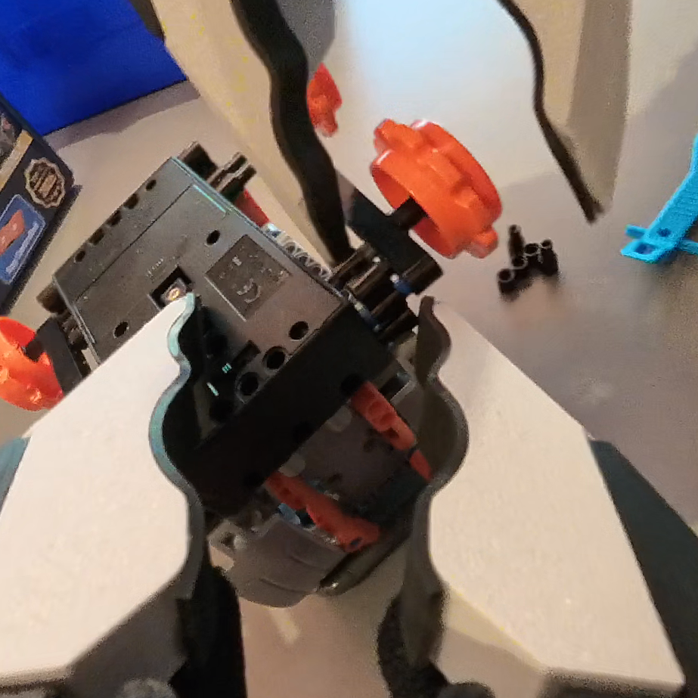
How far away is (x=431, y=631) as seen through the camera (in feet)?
0.24

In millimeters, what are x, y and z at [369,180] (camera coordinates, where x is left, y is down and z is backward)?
(-9, -88, -327)

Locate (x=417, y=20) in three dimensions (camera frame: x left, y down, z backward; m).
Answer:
(-0.041, -0.205, -0.394)

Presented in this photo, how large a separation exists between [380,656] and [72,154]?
41.7 centimetres

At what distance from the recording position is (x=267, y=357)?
13.4cm

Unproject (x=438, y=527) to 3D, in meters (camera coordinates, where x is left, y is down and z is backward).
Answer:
(-0.011, 0.023, -0.077)

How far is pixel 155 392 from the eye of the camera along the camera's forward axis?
10.0 cm

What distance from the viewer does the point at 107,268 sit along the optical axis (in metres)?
0.18

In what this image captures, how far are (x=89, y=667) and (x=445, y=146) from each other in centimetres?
12.1

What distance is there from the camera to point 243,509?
15.2 centimetres

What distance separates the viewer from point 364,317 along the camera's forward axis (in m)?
0.14

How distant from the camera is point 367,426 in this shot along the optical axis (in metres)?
0.16

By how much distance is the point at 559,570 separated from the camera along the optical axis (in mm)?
73

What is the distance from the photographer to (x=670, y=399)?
21.5 centimetres
